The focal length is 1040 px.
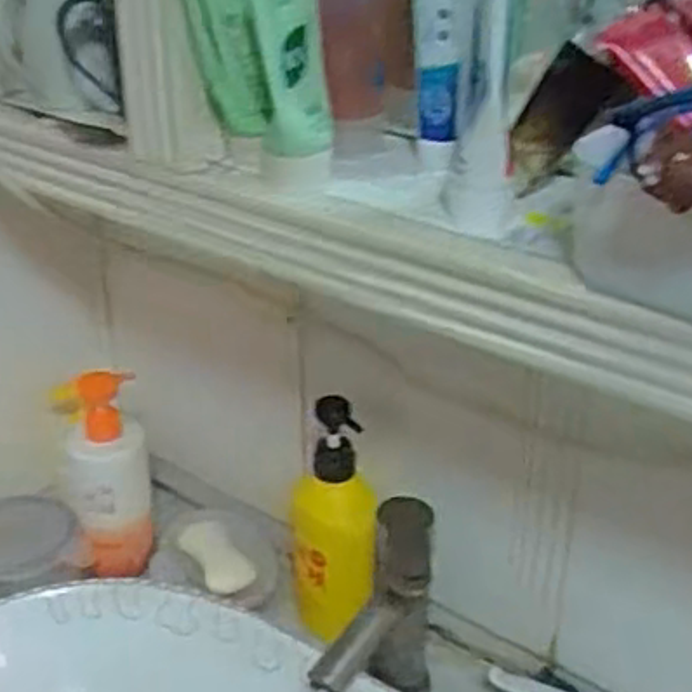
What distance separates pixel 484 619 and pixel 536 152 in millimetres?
424

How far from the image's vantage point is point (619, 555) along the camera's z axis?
2.497ft

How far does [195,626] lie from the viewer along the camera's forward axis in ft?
2.807

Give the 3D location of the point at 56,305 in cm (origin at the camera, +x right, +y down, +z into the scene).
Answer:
(-25.1, -3.5, 89.2)

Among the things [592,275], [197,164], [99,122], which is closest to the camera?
[592,275]

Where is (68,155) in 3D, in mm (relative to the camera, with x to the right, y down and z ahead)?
(-190, -130, 701)

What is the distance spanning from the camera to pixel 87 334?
35.78 inches

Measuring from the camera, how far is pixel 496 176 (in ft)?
1.806

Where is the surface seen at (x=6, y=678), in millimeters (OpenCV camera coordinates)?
(-267, 262, 816)

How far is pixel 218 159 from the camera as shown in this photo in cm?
64.7

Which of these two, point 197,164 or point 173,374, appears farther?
point 173,374

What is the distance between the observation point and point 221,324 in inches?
35.13

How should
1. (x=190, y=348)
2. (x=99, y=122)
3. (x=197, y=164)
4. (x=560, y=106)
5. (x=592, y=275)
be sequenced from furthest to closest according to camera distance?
(x=190, y=348) > (x=99, y=122) > (x=197, y=164) > (x=560, y=106) > (x=592, y=275)

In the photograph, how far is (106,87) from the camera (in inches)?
29.21

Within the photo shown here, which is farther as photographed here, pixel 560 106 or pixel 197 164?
pixel 197 164

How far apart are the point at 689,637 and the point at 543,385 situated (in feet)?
0.688

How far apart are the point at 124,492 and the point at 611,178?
0.635 m

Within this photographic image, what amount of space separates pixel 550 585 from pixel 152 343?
39.0 centimetres

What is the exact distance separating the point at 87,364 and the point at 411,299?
43.5 centimetres

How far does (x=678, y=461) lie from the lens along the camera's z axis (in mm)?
691

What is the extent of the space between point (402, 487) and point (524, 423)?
0.130 m

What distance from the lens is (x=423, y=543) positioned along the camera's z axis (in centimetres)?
77.0

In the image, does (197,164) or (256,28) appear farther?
(197,164)
